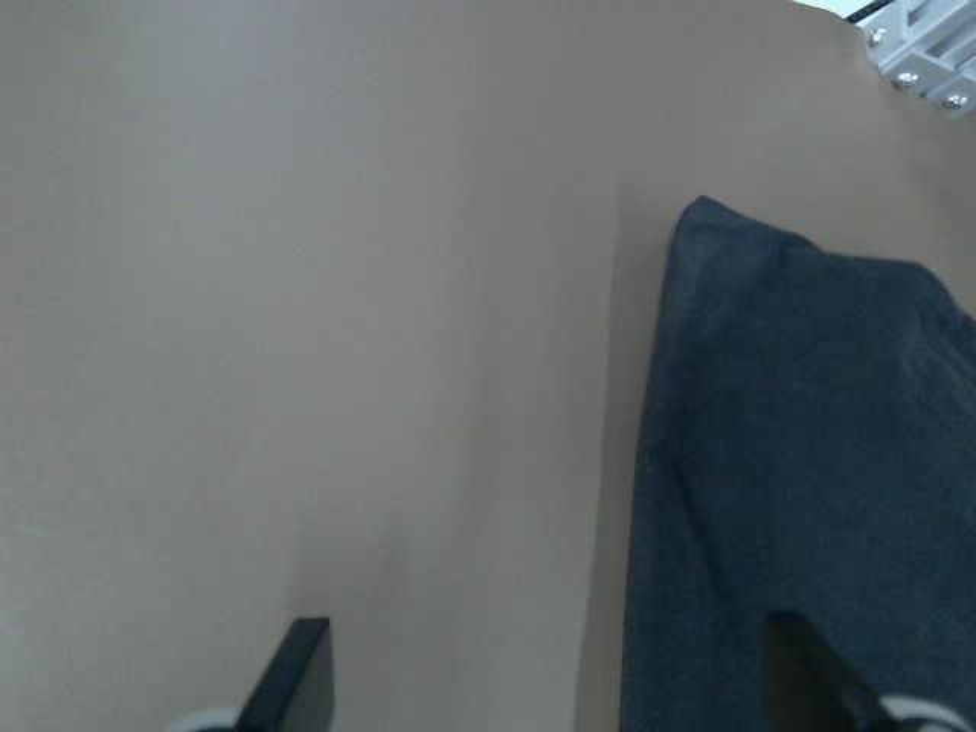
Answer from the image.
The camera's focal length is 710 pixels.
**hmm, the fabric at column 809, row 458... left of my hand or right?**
right

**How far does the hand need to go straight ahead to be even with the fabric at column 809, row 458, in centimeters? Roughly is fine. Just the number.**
11

